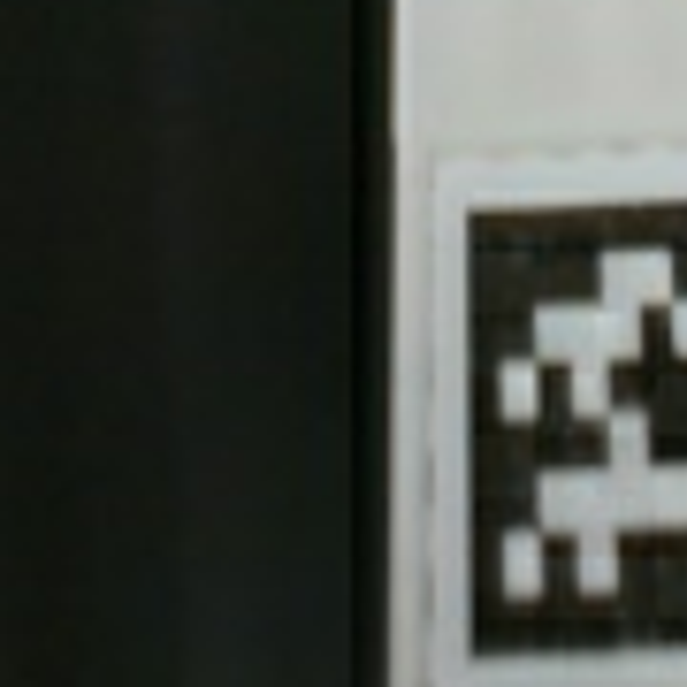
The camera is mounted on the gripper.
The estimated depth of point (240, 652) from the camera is 16.4 centimetres.
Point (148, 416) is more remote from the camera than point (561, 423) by 9.3 centimetres.
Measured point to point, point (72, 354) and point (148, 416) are 1.1 centimetres apart.
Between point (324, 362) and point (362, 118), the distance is 2.0 centimetres.
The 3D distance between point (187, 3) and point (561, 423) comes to 11.0 centimetres.
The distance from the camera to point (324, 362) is 16.7 centimetres.
